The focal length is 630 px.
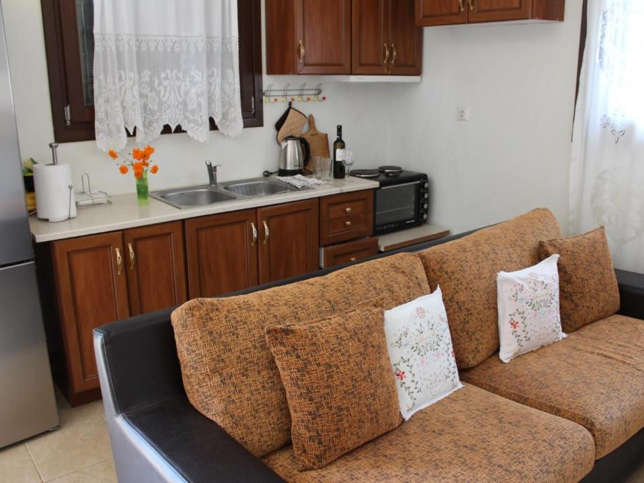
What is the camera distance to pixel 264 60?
12.8 ft

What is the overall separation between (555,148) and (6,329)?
116 inches

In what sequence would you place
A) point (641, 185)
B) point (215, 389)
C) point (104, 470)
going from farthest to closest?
point (641, 185), point (104, 470), point (215, 389)

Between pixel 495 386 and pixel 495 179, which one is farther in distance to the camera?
pixel 495 179

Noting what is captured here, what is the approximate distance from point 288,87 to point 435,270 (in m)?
2.06

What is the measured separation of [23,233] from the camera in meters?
2.60

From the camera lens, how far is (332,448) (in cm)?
176

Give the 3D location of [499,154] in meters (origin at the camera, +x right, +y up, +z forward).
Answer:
(1.10, 0.54, 3.89)

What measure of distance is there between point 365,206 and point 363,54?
938 millimetres

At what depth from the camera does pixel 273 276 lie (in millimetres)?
3606

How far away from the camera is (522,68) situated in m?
3.66

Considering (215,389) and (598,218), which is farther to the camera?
(598,218)

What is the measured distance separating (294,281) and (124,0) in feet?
6.12

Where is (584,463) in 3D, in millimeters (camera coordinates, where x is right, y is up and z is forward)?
(834, -704, 1989)

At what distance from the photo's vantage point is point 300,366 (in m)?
1.74

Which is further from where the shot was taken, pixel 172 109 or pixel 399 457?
pixel 172 109

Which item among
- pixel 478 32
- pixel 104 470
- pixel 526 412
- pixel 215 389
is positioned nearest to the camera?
pixel 215 389

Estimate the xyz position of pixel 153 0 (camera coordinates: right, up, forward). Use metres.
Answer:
(-0.87, 1.24, 3.29)

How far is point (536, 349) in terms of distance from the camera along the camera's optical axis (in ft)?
8.43

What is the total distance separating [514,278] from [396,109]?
2.25m

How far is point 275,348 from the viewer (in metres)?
1.75

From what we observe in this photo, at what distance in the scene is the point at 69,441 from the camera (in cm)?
283

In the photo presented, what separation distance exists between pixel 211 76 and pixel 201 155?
0.47 metres
